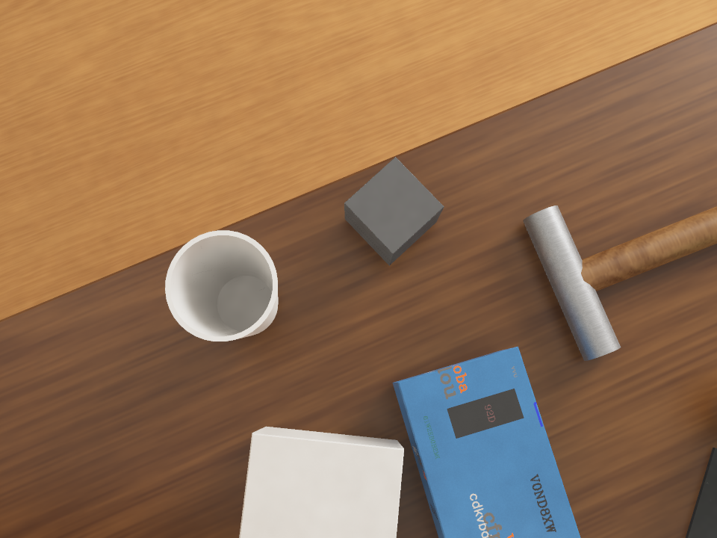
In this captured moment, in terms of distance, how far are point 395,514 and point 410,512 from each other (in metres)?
0.076

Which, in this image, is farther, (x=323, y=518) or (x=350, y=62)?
(x=350, y=62)

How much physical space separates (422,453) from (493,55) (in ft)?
3.512

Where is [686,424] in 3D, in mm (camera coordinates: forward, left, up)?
(517, -236, -111)

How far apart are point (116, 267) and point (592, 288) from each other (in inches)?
38.84

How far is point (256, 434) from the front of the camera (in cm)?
44.2

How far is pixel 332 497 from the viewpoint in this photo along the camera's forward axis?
1.431 ft

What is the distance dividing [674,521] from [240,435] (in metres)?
0.312

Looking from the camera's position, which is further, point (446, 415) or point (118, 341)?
point (118, 341)

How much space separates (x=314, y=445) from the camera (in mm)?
441

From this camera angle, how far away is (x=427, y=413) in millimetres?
455

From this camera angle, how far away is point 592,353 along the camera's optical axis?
1.647 ft

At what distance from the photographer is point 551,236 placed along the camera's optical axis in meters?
0.512

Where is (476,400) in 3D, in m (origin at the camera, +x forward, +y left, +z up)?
(0.457, -0.075, -0.084)

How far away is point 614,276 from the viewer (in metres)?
0.510

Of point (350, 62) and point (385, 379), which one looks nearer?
point (385, 379)

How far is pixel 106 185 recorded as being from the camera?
1316 millimetres
